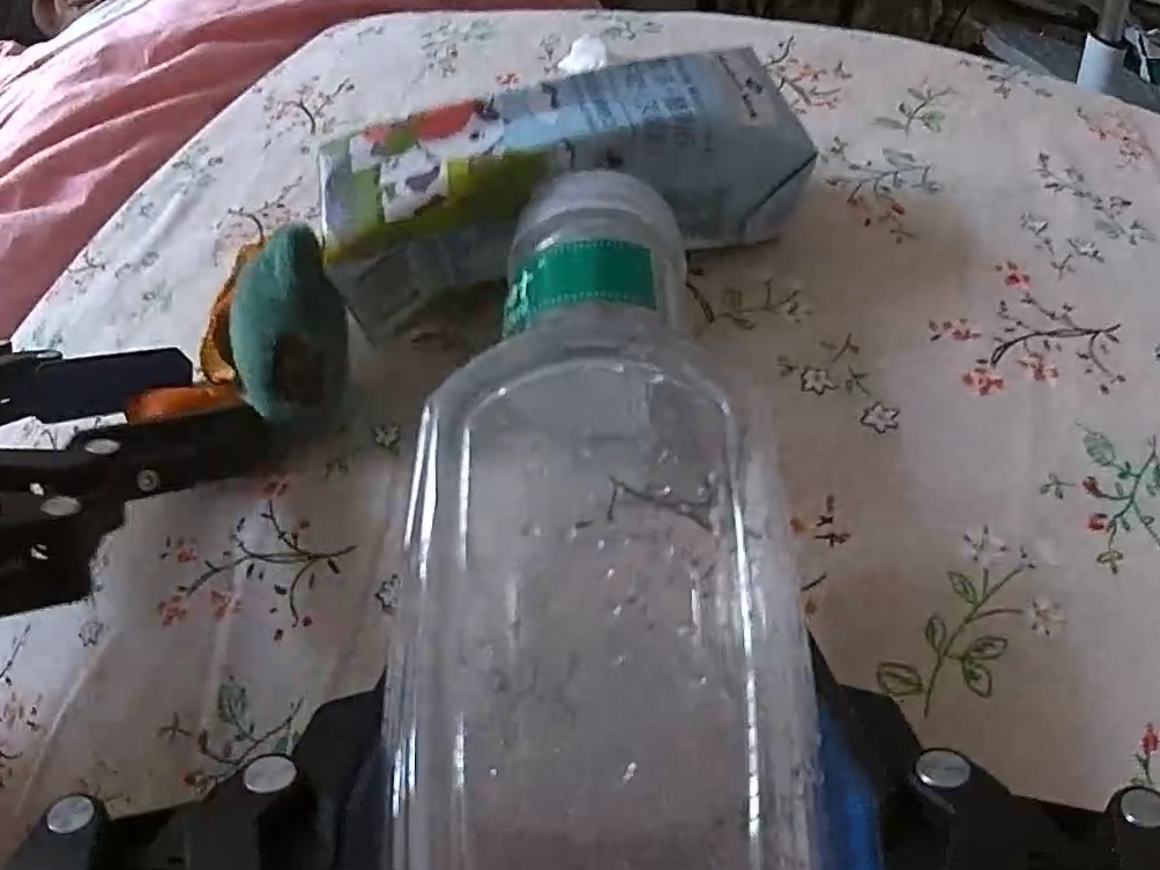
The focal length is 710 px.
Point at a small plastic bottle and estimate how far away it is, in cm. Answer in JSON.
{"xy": [602, 709], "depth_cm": 8.4}
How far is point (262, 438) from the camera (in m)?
0.17
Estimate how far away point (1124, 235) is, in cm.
17.8
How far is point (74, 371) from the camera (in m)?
0.16
